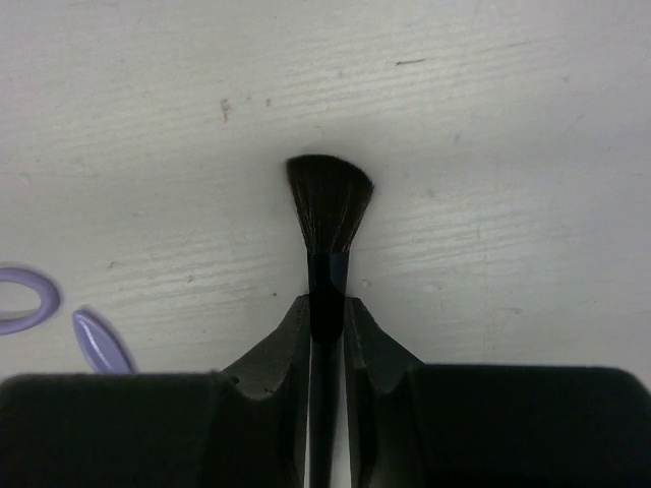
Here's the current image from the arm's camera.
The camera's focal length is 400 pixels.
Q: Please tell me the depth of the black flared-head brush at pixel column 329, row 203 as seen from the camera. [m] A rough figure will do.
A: Roughly 0.13 metres.
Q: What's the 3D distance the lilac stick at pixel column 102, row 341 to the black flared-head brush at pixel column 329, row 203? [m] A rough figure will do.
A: Roughly 0.10 metres.
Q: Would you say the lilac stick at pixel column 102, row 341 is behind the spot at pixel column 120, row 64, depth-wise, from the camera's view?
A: Yep.
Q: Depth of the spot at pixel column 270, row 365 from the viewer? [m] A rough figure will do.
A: Roughly 0.09 metres.
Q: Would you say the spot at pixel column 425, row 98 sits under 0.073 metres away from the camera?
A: Nope.
